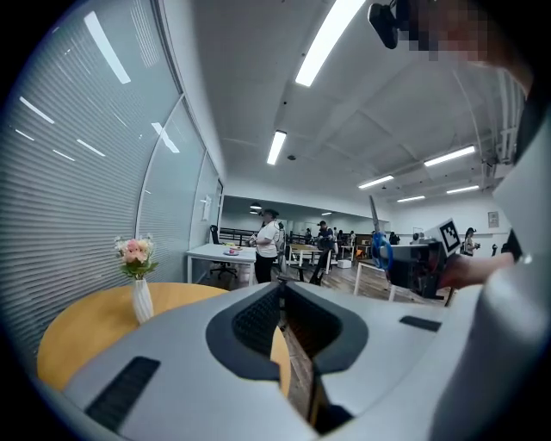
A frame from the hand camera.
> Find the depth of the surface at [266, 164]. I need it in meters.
approximately 4.37 m
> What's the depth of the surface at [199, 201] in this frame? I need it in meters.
approximately 2.03 m
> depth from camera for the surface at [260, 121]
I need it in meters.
approximately 2.63 m
